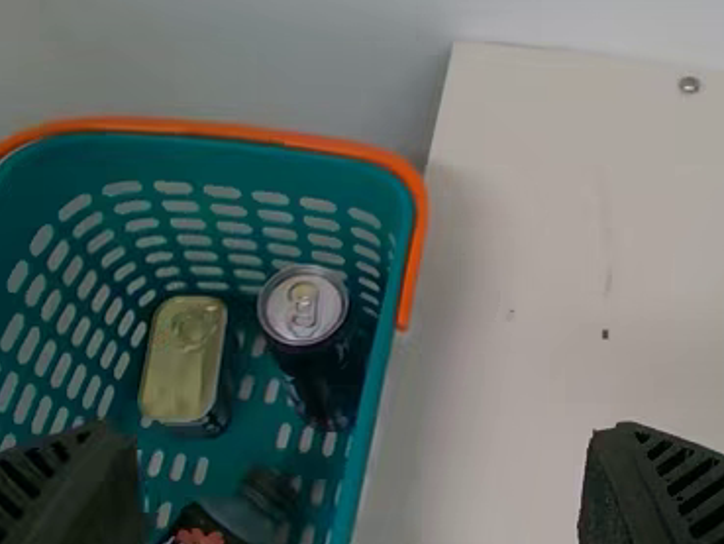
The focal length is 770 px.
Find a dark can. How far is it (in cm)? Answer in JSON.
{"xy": [318, 338], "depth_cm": 44.6}
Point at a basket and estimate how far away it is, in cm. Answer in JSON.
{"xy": [87, 220], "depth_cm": 52.1}
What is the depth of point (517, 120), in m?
0.526
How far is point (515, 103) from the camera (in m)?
0.532
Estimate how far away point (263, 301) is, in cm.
46.0
